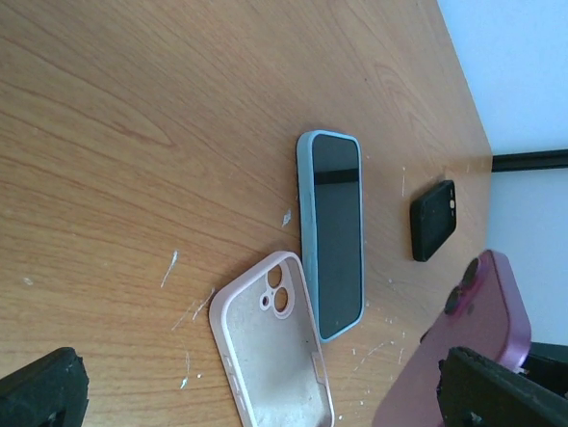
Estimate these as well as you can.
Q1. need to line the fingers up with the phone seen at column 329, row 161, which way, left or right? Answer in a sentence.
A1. To center on the phone seen at column 329, row 161, the arm must translate right.

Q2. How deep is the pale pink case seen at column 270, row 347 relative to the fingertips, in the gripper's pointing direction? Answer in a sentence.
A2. The along-axis distance from the fingertips to the pale pink case seen at column 270, row 347 works out to 12 cm.

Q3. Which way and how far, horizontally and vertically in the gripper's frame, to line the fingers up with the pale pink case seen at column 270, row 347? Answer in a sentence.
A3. To line the gripper up with the pale pink case seen at column 270, row 347 in its own frame, it should move 1 cm to the right and 10 cm down.

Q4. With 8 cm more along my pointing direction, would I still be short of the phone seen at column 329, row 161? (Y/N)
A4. Y

